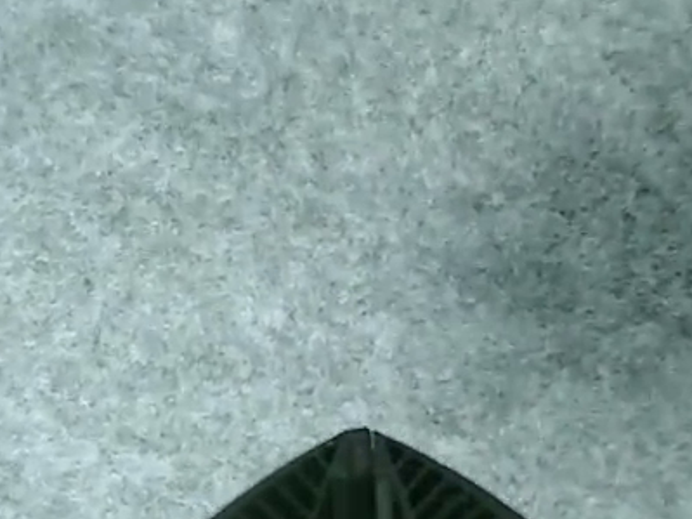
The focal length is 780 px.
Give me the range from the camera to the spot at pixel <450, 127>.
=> It's roughly 15.8 centimetres from the lens.
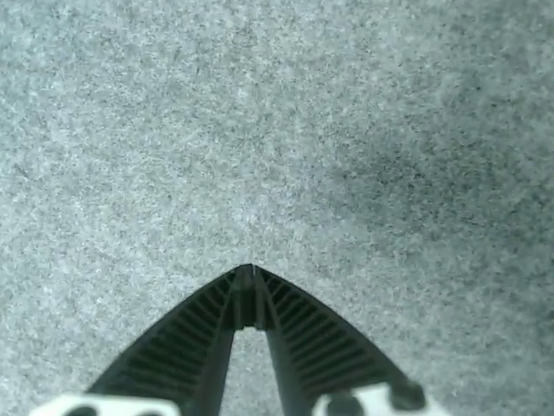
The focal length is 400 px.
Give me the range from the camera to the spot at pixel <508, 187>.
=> It's roughly 18.6 centimetres from the lens.
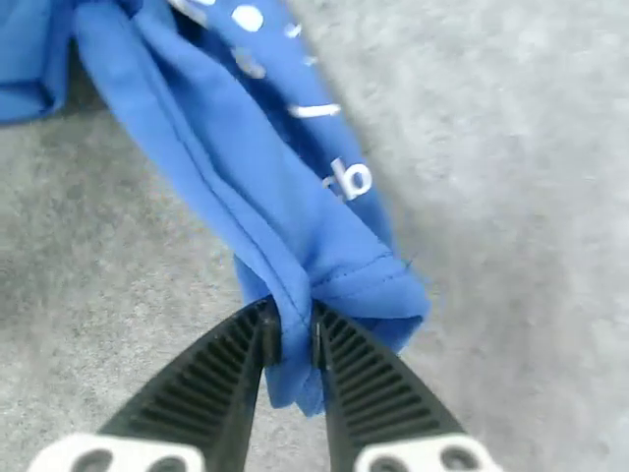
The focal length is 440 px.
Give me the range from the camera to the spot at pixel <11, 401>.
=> It's roughly 22.5 centimetres from the lens.
